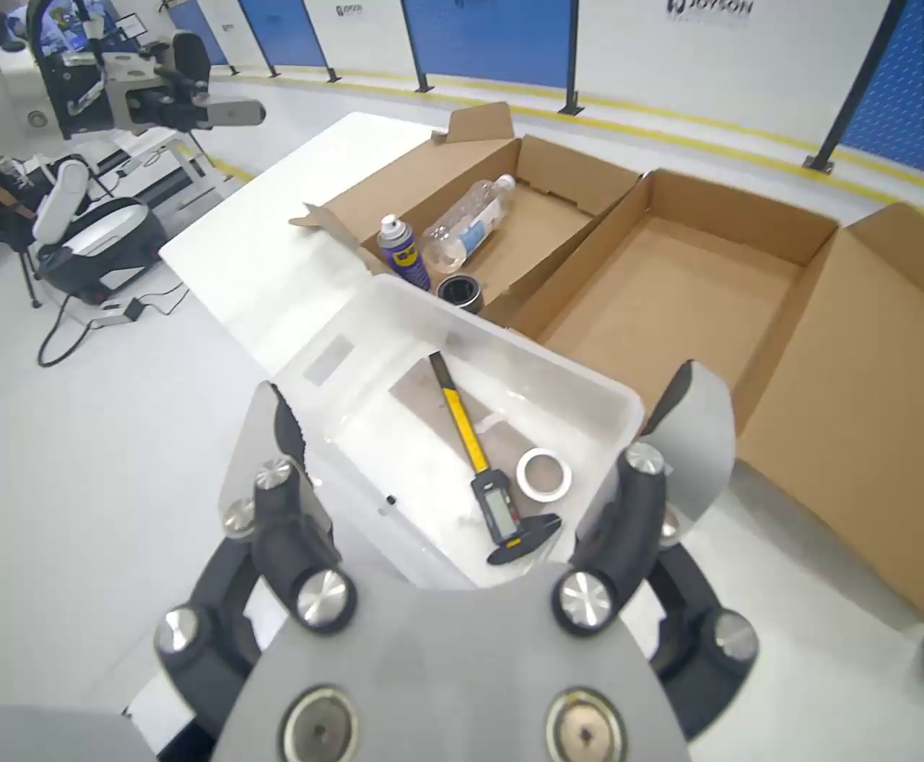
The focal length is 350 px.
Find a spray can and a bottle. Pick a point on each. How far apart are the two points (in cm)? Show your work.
Spray can: pixel (395, 237), depth ~ 40.6 cm
Bottle: pixel (470, 221), depth ~ 46.4 cm
Gap across the image ~ 9.9 cm
Depth gap = 46.4 - 40.6 = 5.8 cm
Distance = sqrt(gap across the image**2 + depth gap**2) = sqrt(9.9**2 + 5.8**2) = 11.5 cm
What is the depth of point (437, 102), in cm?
276.0
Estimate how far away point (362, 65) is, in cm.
332.5
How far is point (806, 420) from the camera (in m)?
0.254
